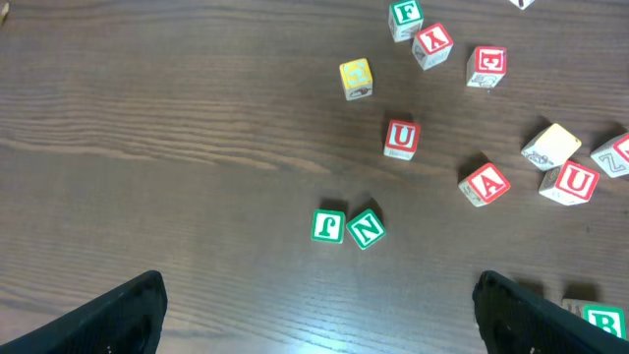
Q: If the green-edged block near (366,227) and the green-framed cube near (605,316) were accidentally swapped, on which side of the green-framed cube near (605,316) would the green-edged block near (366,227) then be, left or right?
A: right
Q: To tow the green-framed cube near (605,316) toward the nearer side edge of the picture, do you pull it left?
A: no
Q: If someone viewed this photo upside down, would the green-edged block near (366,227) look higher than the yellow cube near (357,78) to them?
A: yes
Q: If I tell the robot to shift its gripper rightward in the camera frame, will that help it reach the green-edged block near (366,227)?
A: yes
